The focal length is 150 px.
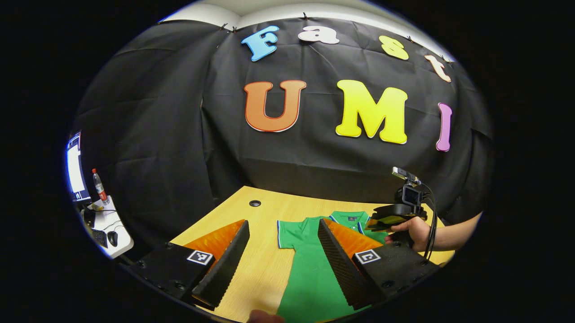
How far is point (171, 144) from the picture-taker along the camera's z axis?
0.53 metres

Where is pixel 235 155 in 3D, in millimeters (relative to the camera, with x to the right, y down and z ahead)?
(-265, -44, 712)

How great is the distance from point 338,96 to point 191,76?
778 mm

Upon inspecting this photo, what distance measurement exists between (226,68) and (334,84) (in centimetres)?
61.0

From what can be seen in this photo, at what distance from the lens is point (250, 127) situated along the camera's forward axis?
0.67 m

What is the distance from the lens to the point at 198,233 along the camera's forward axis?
0.35 metres

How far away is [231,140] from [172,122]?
1.122 feet

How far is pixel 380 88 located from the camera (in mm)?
450

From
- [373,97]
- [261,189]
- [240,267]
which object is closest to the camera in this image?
[240,267]

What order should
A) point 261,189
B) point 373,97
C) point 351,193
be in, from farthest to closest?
point 261,189, point 351,193, point 373,97

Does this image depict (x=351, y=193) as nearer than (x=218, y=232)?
No

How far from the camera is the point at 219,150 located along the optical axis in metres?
0.73

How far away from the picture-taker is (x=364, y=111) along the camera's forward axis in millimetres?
501

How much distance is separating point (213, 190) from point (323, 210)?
67.0 centimetres

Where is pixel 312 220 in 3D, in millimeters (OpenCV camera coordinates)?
(95, 241, 485)

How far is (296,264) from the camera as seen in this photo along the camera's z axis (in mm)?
287

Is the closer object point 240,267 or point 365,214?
point 240,267

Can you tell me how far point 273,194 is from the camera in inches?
26.60

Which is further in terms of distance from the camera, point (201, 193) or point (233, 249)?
point (201, 193)

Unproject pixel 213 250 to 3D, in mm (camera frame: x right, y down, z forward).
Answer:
(-54, 73, 76)

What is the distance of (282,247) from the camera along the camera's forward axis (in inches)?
13.63

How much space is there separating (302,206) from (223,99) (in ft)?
2.38

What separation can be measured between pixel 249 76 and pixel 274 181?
66.4 cm
